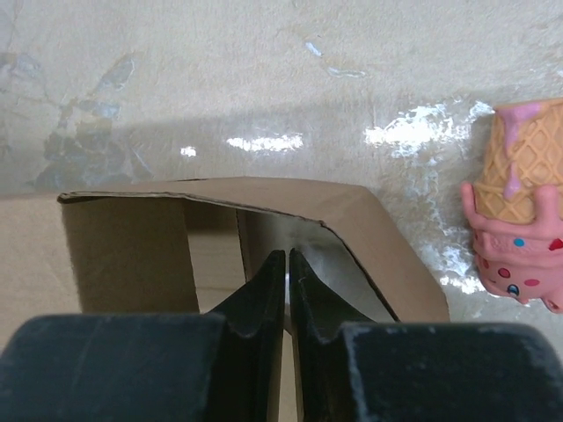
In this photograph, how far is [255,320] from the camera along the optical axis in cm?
7.6

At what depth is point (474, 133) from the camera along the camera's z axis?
0.142 meters

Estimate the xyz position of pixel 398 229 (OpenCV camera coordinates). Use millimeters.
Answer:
(50, 6, 156)

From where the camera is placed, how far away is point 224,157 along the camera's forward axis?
18.2cm

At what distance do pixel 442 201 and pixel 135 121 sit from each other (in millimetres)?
169

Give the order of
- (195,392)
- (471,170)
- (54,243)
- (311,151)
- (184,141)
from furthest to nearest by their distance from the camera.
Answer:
(184,141) > (311,151) > (471,170) > (54,243) > (195,392)

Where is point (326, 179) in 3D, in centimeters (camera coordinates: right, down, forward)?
(1.8, -1.7, 16.5)

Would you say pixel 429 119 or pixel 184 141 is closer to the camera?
pixel 429 119

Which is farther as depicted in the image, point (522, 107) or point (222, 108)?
point (222, 108)

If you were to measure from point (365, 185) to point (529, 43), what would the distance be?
0.082 m

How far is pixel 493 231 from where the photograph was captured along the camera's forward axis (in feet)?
0.380

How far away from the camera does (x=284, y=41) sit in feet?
0.536

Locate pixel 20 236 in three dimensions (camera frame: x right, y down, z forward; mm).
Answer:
(-73, 6, 93)

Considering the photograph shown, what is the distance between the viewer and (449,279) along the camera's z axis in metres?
0.152

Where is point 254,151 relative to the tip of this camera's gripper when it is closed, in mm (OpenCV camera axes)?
(-16, -51, 26)

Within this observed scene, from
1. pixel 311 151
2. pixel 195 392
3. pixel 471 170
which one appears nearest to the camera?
pixel 195 392

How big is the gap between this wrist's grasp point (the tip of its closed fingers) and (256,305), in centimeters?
6.3

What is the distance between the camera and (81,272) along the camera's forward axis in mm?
94

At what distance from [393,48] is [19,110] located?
238 mm

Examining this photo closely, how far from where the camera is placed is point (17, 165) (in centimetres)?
23.5

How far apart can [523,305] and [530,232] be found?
0.174 feet

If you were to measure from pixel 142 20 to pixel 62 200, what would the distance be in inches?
5.70

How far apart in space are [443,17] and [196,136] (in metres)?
0.128

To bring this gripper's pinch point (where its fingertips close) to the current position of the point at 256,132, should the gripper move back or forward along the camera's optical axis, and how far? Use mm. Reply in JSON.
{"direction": "forward", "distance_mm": 25}

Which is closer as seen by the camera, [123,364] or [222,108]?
[123,364]

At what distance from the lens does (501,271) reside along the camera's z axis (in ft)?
0.398

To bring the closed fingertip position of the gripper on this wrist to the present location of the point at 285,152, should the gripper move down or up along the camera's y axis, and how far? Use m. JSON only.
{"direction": "up", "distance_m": 0.049}
